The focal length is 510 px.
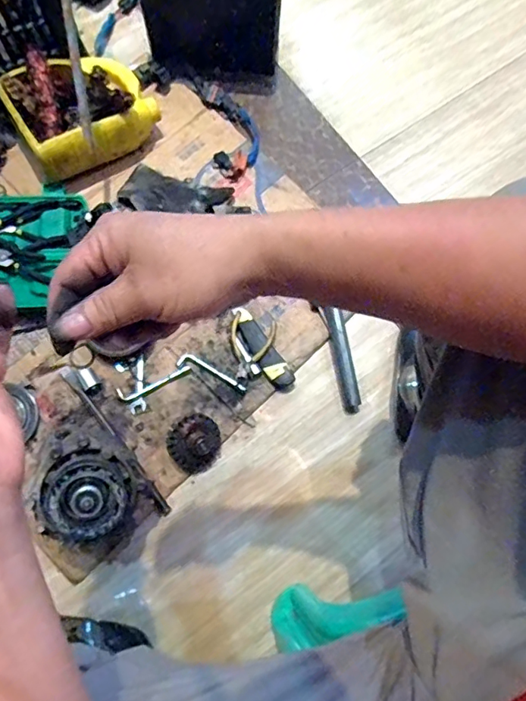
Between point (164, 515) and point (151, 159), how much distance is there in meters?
0.61

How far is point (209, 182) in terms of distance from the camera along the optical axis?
0.89m

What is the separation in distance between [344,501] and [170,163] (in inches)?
25.42

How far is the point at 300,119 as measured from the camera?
94.9 cm

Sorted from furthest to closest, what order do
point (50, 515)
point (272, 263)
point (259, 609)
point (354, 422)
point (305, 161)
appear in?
point (305, 161) → point (354, 422) → point (259, 609) → point (50, 515) → point (272, 263)

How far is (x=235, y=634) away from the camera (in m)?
0.71

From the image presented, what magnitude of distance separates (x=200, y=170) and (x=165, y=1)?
10.83 inches

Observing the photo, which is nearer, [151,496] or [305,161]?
[151,496]

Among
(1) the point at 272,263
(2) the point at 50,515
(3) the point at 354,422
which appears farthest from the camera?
(3) the point at 354,422

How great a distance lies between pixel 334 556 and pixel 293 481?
0.12 metres

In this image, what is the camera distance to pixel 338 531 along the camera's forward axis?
0.76 metres

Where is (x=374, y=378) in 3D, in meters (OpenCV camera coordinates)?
(0.184, 0.046, 0.832)

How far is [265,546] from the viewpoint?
755 mm

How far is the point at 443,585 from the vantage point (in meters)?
0.43

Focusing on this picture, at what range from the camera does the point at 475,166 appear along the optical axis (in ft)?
3.10

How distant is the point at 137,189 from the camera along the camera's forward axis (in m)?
0.86

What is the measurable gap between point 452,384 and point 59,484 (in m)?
0.44

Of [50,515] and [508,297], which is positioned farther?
[50,515]

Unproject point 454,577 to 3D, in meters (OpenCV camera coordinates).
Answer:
(0.162, 0.192, 0.428)

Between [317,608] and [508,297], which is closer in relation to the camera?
[508,297]

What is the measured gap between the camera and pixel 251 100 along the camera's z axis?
0.95m

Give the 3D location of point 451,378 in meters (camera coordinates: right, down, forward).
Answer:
(0.149, 0.023, 0.401)

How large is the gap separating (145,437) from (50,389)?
17.1 centimetres
